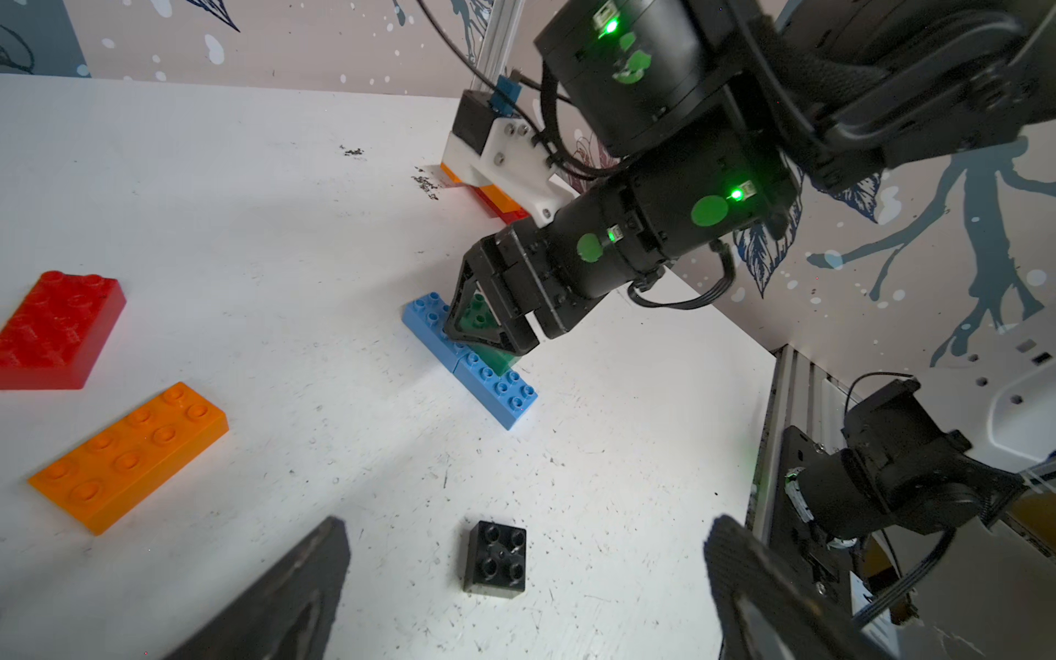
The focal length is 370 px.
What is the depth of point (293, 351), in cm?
26.6
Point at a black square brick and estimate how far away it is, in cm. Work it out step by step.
Pixel: (496, 561)
Edges: (467, 555), (526, 564)
Size in pixels = sqrt((526 - 467)^2 + (564 - 555)^2) = 60 px
True size ≈ 3.4 cm
Depth = focal length * true size / size in pixels = 370 * 3.4 / 60 = 21.0 cm
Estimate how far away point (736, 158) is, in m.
0.156
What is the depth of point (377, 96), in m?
0.583
